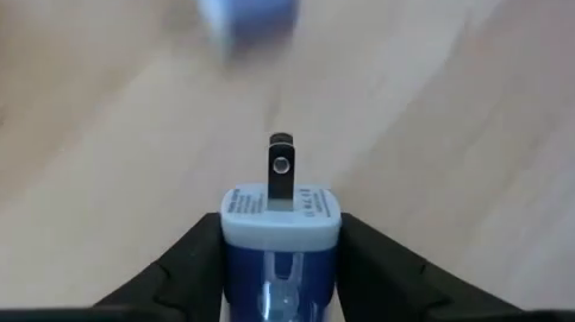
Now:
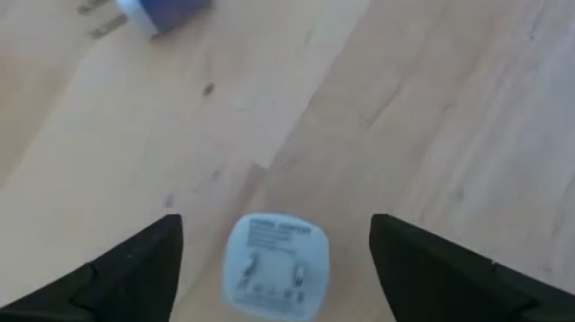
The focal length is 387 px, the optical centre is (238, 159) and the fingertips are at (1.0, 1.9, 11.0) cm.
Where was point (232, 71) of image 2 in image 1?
[298, 106]
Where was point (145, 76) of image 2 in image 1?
[212, 92]
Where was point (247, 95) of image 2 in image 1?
[307, 131]
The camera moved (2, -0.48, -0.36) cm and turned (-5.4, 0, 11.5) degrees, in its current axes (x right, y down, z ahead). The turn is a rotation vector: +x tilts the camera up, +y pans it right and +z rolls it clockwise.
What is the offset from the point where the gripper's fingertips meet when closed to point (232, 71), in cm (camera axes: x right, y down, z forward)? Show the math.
In image 1: (298, 106)
Lens distortion: small
Without the rotation = (298, 106) rotated by (5.4, 0, -11.5) degrees = (283, 57)
Parallax in x = 283 − 232 = 51 px
Pixels from centre = 283 − 238 = 45 px
Depth = (focal length × move right − pixels from centre × move ahead) ÷ parallax = (387 × 2 − 45 × (-0.36)) ÷ 51 = (774 − (-16.2)) ÷ 51 = 790.2 ÷ 51 = 15.5 cm
Right of the camera = (x − centre x) × depth ÷ focal length = (232 − 238) × 15.5 ÷ 387 = -0.2 cm
Down from the camera = (y − centre y) × depth ÷ focal length = (71 − 159) × 15.5 ÷ 387 = -3.5 cm
Offset = (right, down, depth) − fingertips = (-0.2, -3.5, 15.5) − (1.0, 1.9, 11.0) = (-1.2, -5.4, 4.5) cm
If I closed now, would that point be between the fingertips? no
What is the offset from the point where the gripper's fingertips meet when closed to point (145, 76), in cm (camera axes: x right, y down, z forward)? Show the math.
In image 1: (212, 92)
Lens distortion: small
Without the rotation = (212, 92) rotated by (5.4, 0, -11.5) degrees = (195, 61)
Parallax in x = 195 − 145 = 50 px
Pixels from centre = 195 − 238 = -43 px
Depth = (focal length × move right − pixels from centre × move ahead) ÷ parallax = (387 × 2 − (-43) × (-0.36)) ÷ 50 = (774 − 15.48) ÷ 50 = 758.52 ÷ 50 = 15.2 cm
Right of the camera = (x − centre x) × depth ÷ focal length = (145 − 238) × 15.2 ÷ 387 = -3.7 cm
Down from the camera = (y − centre y) × depth ÷ focal length = (76 − 159) × 15.2 ÷ 387 = -3.3 cm
Offset = (right, down, depth) − fingertips = (-3.7, -3.3, 15.2) − (1.0, 1.9, 11.0) = (-4.7, -5.2, 4.2) cm
If I closed now, would that point be between the fingertips? no
